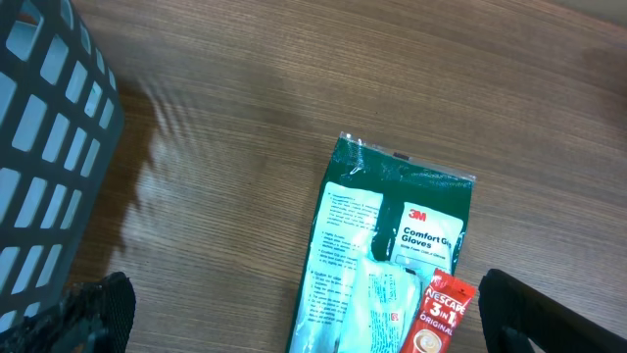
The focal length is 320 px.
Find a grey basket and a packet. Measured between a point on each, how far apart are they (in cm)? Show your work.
Grey basket: at (62, 116), depth: about 17.6 cm
Packet: at (449, 294), depth: about 23.3 cm
Gap across the image: about 26.9 cm
Depth gap = 23.3 - 17.6 = 5.7 cm
Straight-line distance = sqrt(gap across the image^2 + depth gap^2) = sqrt(26.9^2 + 5.7^2) = 27.5 cm
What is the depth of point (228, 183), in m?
0.28
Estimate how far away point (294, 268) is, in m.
0.28
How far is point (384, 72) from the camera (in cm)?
33.0
